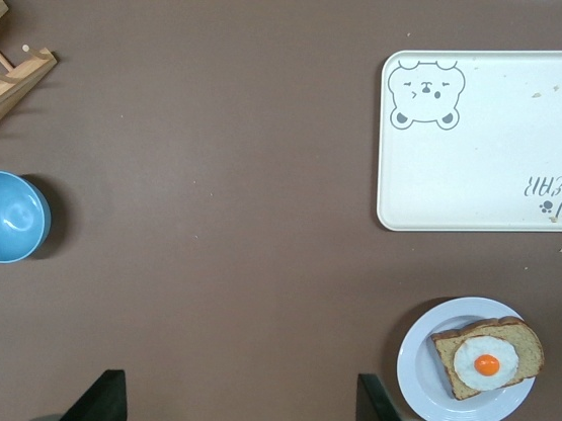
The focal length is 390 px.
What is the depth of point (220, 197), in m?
0.616
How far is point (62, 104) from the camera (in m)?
0.601
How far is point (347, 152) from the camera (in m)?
0.605
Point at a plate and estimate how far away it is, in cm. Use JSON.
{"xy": [423, 382], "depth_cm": 62.9}
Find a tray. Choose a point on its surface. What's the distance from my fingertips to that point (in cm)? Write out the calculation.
Where the fingertips would meet: at (241, 395), depth ≈ 16.4 cm
Tray: at (484, 129), depth ≈ 59.6 cm
Forward = object depth - fingertip depth = 59.6 - 16.4 = 43.2 cm
Right of the fingertips ≈ 34.4 cm
Down from the fingertips ≈ -24.3 cm
Distance = sqrt(forward^2 + right^2 + down^2) = sqrt(43.2^2 + 34.4^2 + (-24.3)^2) = 60.3 cm
